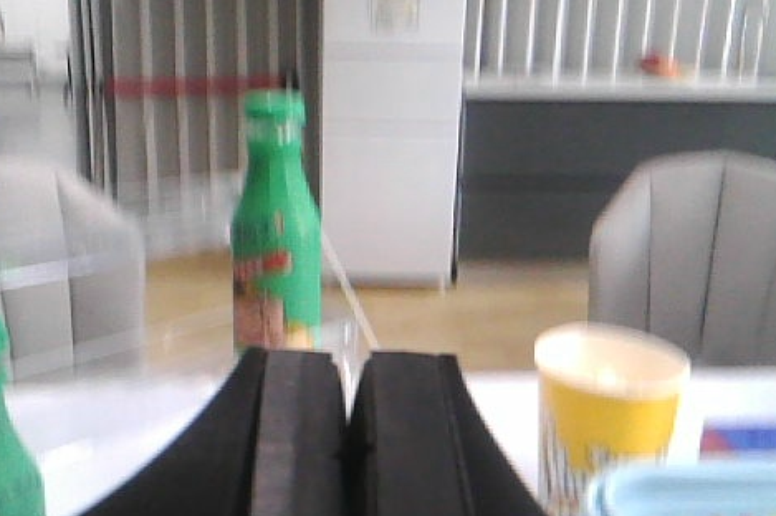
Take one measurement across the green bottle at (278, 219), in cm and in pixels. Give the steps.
Physical span ~ 6.0 cm
Edges: (234, 219), (318, 219)
Apparent span = 318 - 234 = 84 px
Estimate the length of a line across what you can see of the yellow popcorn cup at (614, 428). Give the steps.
Physical span ~ 10.3 cm
Edges: (539, 431), (673, 426)
Apparent span = sqrt((673 - 539)**2 + (431 - 426)**2) = 134 px
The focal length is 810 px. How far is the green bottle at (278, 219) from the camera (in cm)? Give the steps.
Depth = focal length * physical span / apparent span = 810 * 6.0 / 84 = 57.9 cm
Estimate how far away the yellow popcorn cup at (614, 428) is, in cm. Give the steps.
Depth = focal length * physical span / apparent span = 810 * 10.3 / 134 = 62.3 cm
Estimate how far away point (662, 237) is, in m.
1.84
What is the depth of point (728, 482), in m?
0.49
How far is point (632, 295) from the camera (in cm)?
183.7
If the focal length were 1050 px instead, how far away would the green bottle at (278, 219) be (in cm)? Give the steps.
Depth = focal length * physical span / apparent span = 1050 * 6.0 / 84 = 75.0 cm
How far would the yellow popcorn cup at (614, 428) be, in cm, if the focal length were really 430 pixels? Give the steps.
Depth = focal length * physical span / apparent span = 430 * 10.3 / 134 = 33.1 cm
